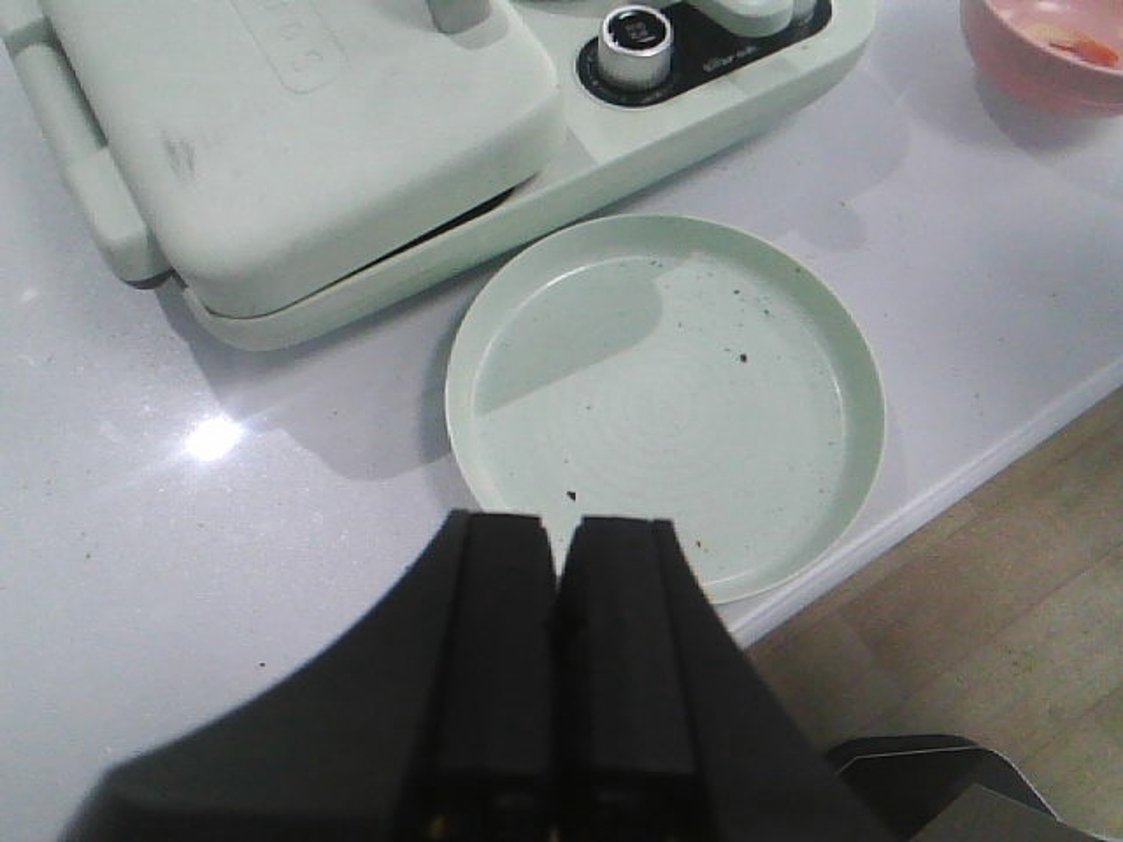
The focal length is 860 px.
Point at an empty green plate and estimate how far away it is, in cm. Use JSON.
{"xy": [667, 395], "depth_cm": 38.0}
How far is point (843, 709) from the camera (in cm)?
104.6
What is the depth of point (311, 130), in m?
0.322
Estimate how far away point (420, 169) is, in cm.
31.9
